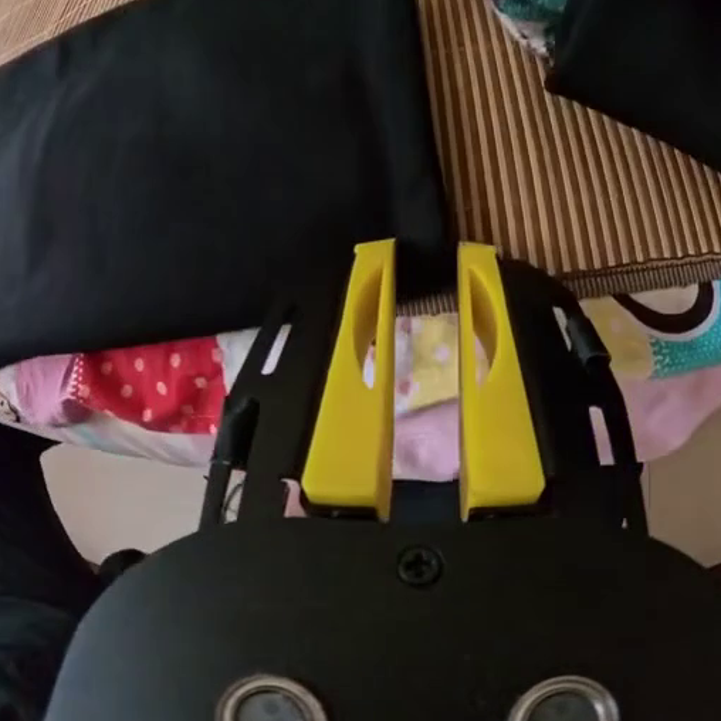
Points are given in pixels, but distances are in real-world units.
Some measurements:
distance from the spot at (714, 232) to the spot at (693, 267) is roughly 26 mm
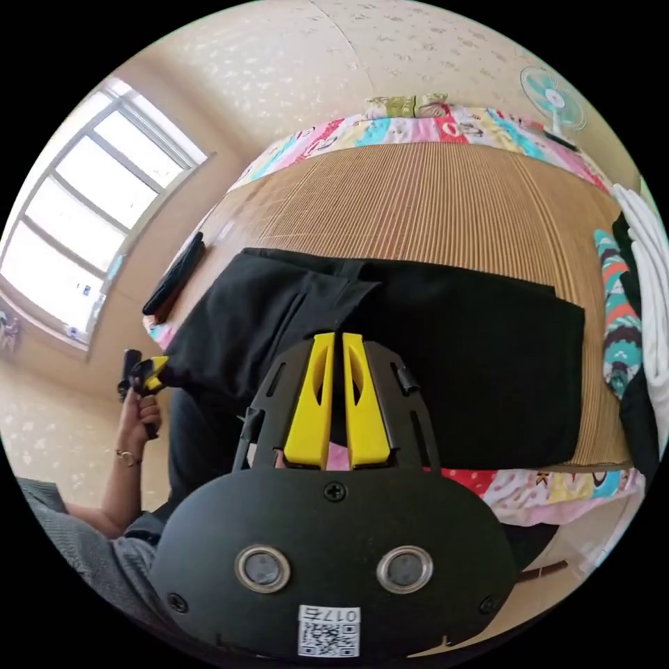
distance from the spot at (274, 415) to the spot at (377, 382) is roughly 46 mm
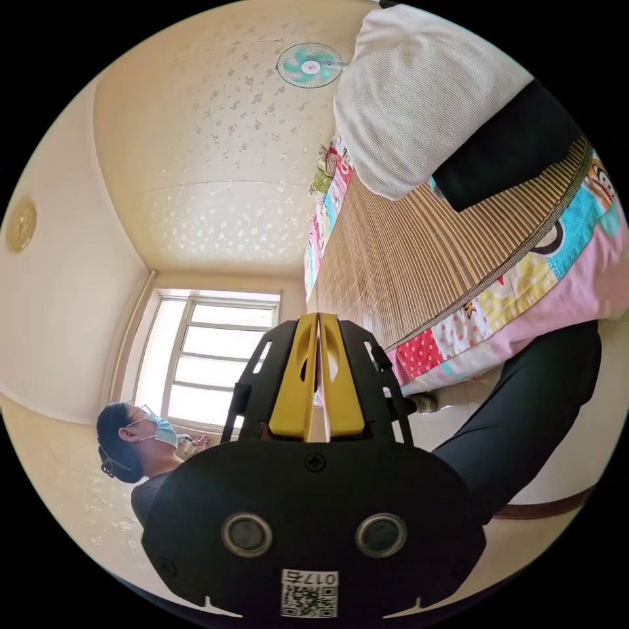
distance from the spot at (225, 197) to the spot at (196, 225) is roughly 541 mm
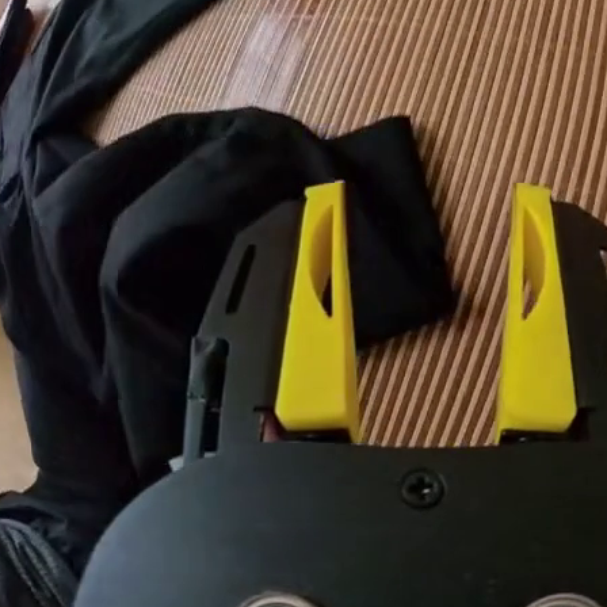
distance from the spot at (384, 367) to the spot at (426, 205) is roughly 101 mm
